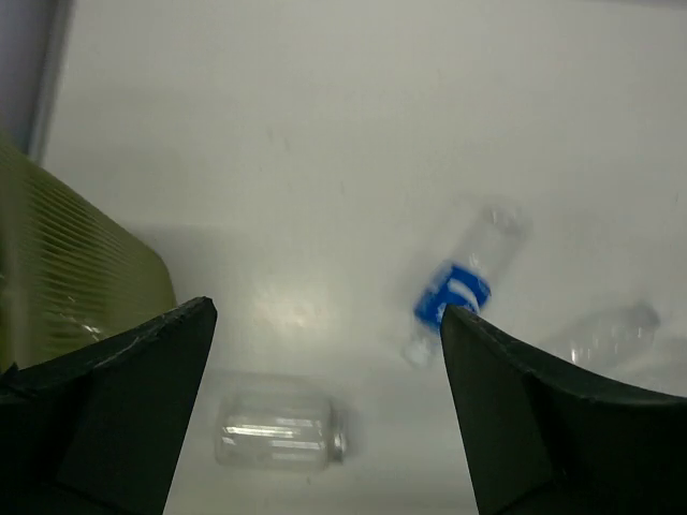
**Could you work out the distance between the spot at pixel <194, 293> and the spot at pixel <625, 225>?
a) 0.121 metres b) 1.117 metres c) 0.532 metres d) 0.254 metres**
c) 0.532 metres

**Can you tell how much farther the camera is from the spot at pixel <377, 281> than from the spot at pixel <488, 415>?
a) 0.702 metres b) 0.124 metres c) 0.393 metres d) 0.220 metres**
c) 0.393 metres

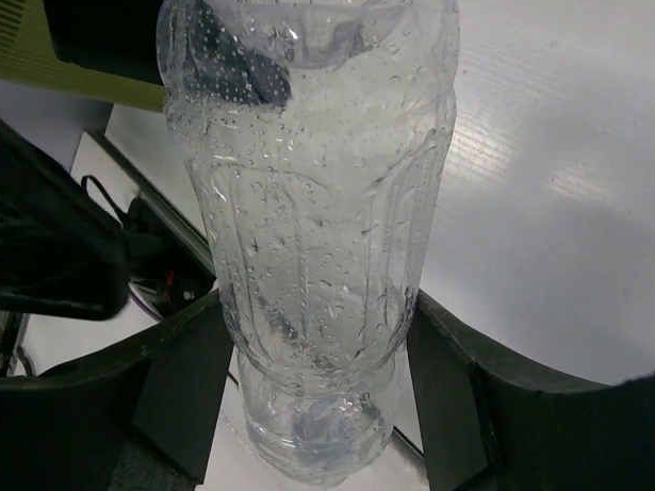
**Could you work out the distance between the spot at pixel <112, 132> and the spot at pixel <138, 244>?
a) 1.523 metres b) 0.445 metres c) 0.823 metres d) 0.240 metres**
d) 0.240 metres

**Can you tell how much farther the camera is from the spot at pixel <98, 168> than from the spot at pixel <138, 244>?
a) 0.261 metres b) 0.135 metres c) 0.504 metres d) 0.070 metres**
b) 0.135 metres

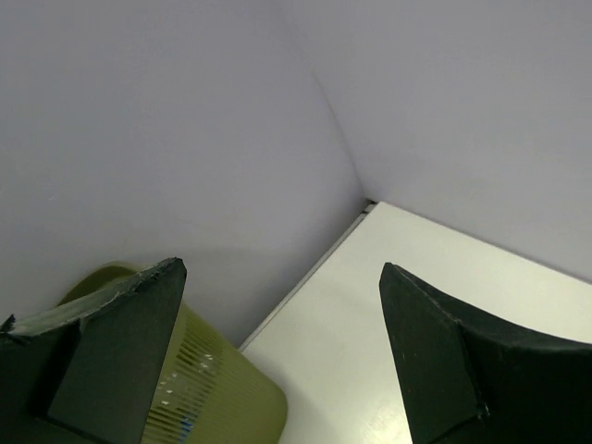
**Could you work out the distance between the spot at pixel <289, 30> and the spot at pixel <281, 240>?
a) 0.170 metres b) 0.370 metres**
b) 0.370 metres

**Can you tell how much farther the camera is from the spot at pixel <460, 270> than from the spot at pixel <126, 91>?
a) 0.105 metres b) 0.049 metres c) 0.072 metres**
a) 0.105 metres

